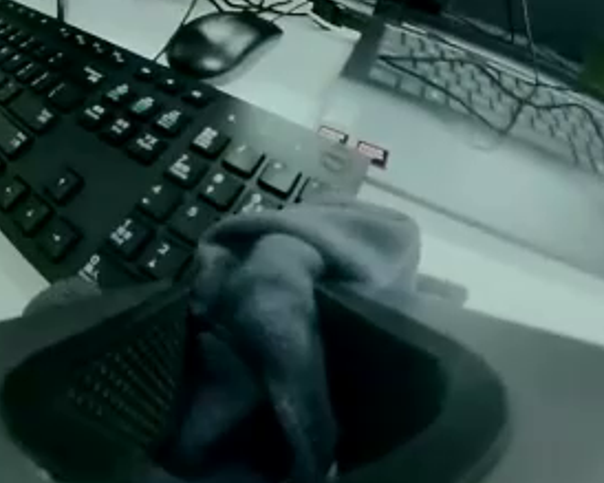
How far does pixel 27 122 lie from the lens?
13.6 cm

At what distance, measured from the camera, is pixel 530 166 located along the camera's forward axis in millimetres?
211

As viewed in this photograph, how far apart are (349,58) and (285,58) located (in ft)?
0.17

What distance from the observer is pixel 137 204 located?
13.5cm

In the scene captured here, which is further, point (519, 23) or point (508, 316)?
point (519, 23)

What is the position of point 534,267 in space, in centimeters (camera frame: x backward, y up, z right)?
(-17.8, -2.2, 12.8)

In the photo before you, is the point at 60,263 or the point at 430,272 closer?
the point at 60,263

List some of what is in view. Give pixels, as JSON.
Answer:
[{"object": "cloth", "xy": [289, 276]}]

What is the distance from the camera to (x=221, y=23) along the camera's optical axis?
20.2 centimetres

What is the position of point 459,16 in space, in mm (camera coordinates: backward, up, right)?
(-280, 217, 175)

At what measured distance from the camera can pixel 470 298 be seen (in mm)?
163

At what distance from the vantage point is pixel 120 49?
0.558 feet

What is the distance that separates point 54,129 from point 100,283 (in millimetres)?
92

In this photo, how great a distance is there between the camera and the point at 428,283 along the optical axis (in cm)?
16.8

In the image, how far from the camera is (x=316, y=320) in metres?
0.10

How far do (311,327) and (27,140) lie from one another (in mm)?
162

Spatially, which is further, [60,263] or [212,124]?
[212,124]

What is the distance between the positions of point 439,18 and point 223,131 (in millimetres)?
280
